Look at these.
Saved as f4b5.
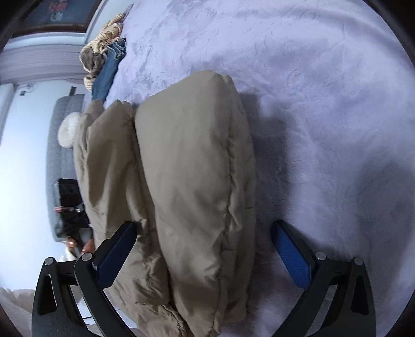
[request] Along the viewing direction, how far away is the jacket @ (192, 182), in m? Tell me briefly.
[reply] Maybe 0.080m.
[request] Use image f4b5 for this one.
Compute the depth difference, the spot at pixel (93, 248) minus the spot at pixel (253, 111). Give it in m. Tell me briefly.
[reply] 0.131m more distance.
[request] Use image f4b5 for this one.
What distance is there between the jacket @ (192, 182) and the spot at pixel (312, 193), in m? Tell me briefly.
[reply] Around 0.078m, point to point.
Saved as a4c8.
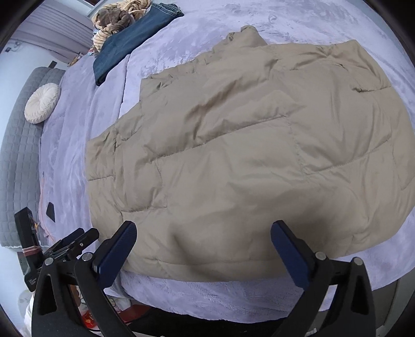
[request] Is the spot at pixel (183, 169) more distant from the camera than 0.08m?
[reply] Yes.
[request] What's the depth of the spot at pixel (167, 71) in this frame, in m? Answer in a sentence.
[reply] It's 0.255m away.
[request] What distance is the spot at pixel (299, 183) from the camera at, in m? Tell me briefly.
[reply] Roughly 0.137m from the viewpoint.
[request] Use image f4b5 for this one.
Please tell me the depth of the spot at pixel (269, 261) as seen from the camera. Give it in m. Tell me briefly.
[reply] About 0.107m from the camera.
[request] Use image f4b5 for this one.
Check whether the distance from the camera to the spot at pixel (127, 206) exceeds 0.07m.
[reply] Yes.
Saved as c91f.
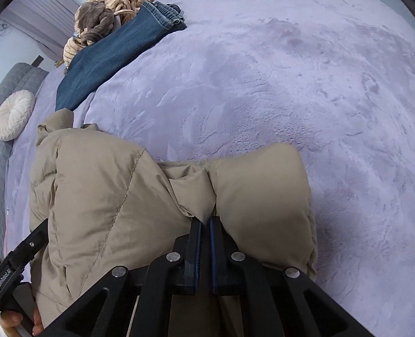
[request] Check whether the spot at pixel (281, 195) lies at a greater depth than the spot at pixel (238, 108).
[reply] No.
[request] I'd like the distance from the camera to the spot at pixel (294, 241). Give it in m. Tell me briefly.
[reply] 0.082m, roughly.
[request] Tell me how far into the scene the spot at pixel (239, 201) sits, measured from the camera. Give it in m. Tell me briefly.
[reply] 0.101m, roughly.
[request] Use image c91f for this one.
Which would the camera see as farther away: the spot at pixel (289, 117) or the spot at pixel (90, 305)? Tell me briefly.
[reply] The spot at pixel (289, 117), I'd say.
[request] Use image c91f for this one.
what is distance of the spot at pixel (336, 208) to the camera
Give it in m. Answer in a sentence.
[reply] Its depth is about 0.100m.
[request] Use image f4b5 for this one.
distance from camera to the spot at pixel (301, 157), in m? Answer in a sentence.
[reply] It's roughly 0.093m from the lens.
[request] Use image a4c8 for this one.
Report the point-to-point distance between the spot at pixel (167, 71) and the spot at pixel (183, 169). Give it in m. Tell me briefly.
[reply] Looks like 0.209m.
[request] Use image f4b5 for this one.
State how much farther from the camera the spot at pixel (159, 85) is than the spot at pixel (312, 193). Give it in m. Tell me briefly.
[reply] By about 0.123m.
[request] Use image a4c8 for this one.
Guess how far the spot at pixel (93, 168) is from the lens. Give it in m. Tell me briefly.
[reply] Somewhere near 0.258m.
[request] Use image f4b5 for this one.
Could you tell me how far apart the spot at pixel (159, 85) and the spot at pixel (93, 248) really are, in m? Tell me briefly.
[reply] Around 0.329m, point to point.
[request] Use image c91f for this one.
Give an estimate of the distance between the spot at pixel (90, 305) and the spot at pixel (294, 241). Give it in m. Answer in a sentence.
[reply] It comes to 0.102m.
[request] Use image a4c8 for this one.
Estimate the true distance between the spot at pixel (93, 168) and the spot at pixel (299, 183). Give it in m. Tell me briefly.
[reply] approx 0.332m
